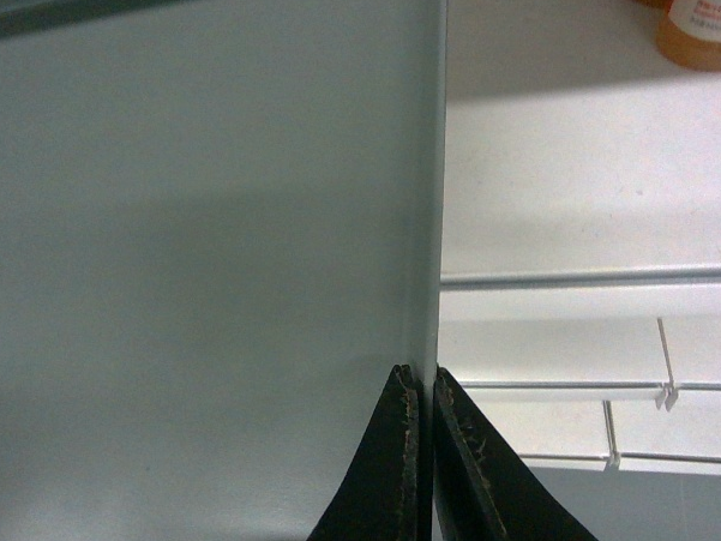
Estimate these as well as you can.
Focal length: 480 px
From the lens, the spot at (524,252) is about 27.1cm away.
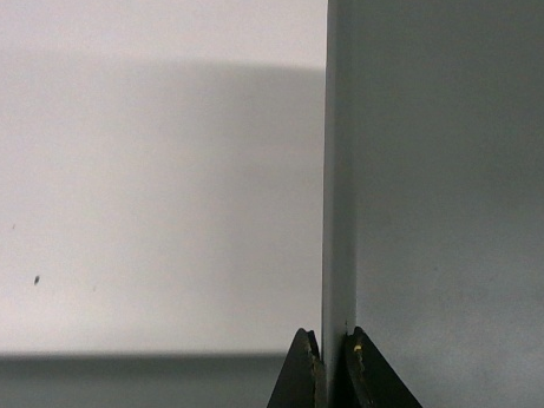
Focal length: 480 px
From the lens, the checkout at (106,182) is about 26.1cm away.
